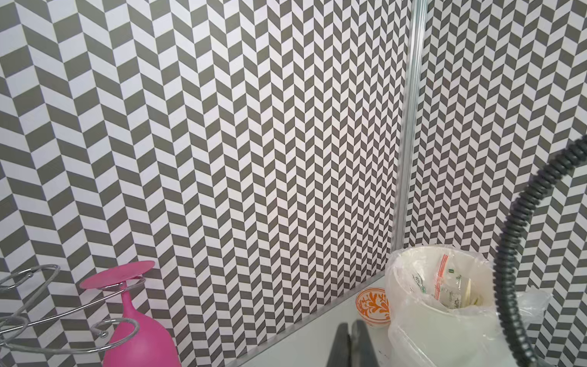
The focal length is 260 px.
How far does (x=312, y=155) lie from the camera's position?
0.569 metres

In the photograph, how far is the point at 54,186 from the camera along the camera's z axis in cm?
39.5

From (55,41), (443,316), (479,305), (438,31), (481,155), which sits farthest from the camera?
(438,31)

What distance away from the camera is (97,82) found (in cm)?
38.6

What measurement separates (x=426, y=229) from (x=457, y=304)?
11.83 inches

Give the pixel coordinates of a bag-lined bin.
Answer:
(439, 296)

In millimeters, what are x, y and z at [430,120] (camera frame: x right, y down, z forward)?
(376, -159, 648)

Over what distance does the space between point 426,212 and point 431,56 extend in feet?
1.309

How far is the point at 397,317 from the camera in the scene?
15.22 inches

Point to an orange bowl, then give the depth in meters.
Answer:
(374, 304), 0.600 meters

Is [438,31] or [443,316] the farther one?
[438,31]

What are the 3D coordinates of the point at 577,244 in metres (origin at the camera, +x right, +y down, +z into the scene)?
(0.566, 0.114, 0.421)

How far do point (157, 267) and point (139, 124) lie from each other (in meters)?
0.220

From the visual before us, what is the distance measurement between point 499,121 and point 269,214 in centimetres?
54.3

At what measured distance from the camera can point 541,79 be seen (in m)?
0.434

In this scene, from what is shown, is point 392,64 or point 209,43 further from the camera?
point 392,64

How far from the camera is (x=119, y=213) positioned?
43.6 centimetres

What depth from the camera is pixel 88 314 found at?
452 millimetres

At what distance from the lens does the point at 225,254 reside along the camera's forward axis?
531 mm
